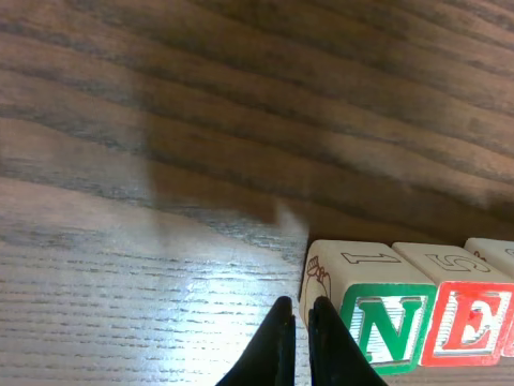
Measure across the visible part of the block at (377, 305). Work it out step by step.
Physical span ≈ 4.2 cm
Edge pixels: (307, 258), (424, 337)
Apparent span = √((424 − 307)² + (337 − 258)²) = 141 px
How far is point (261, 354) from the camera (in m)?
0.063
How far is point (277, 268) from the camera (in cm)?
12.1
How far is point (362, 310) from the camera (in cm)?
9.3
